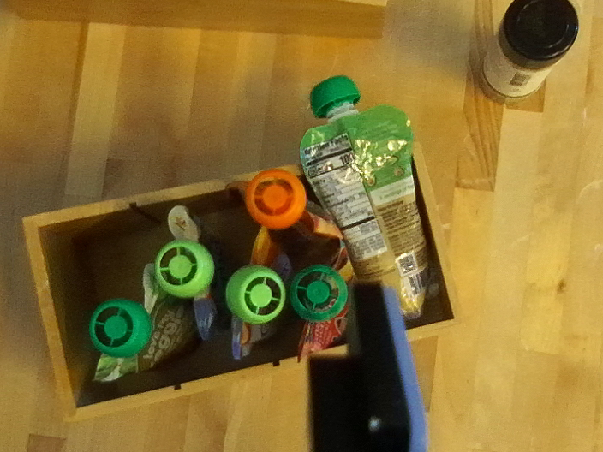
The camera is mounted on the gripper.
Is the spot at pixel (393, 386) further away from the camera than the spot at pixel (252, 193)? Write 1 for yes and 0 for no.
0
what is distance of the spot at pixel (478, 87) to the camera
about 0.657m
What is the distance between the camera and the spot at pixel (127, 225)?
about 0.632m
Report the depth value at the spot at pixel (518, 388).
about 0.626m
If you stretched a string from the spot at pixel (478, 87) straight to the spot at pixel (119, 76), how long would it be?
about 0.263m
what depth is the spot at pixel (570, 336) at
about 0.631m
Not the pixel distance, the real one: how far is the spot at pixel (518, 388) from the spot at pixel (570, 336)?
about 0.052m
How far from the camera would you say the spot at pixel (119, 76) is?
about 0.667m
